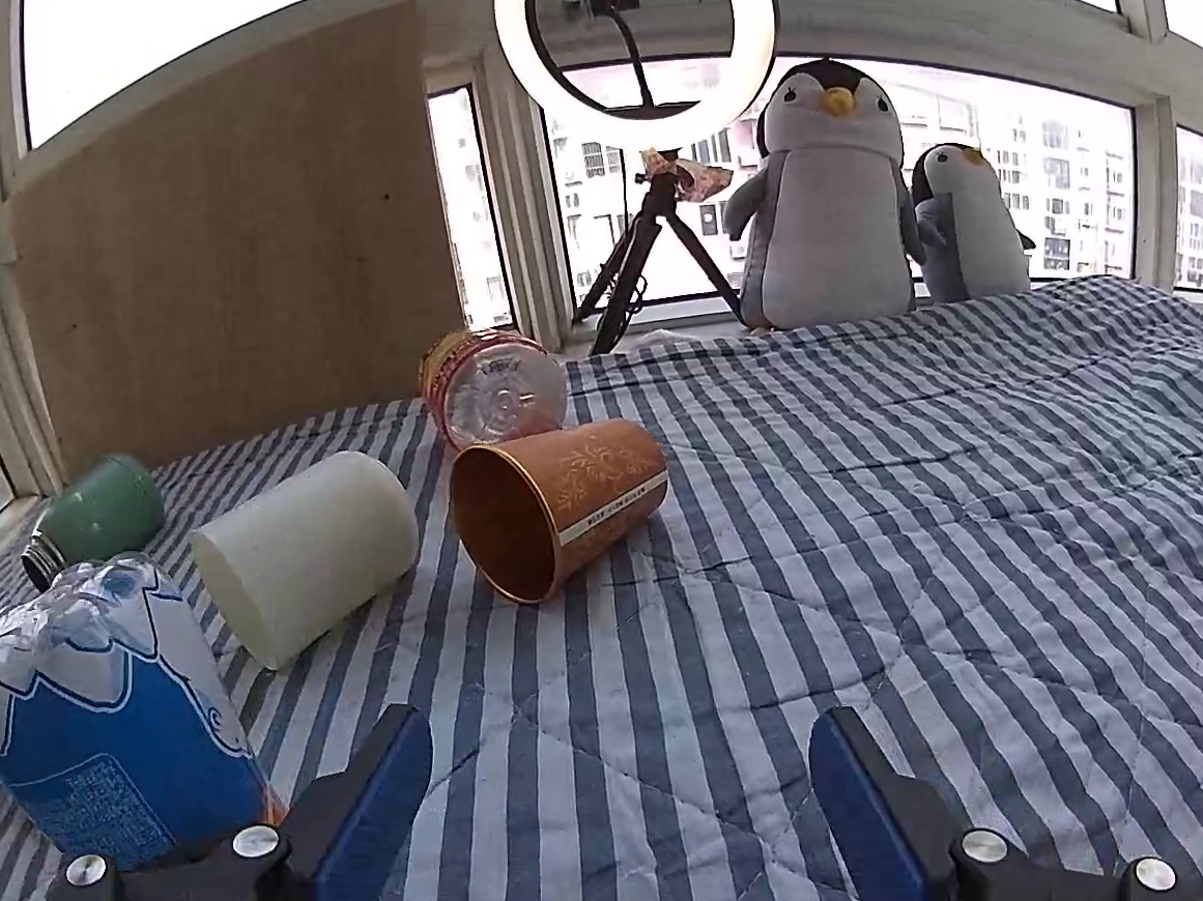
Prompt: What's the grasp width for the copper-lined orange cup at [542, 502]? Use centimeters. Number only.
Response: 6.0

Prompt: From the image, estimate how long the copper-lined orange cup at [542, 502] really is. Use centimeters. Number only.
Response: 9.9

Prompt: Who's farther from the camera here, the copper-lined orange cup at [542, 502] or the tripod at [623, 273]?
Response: tripod

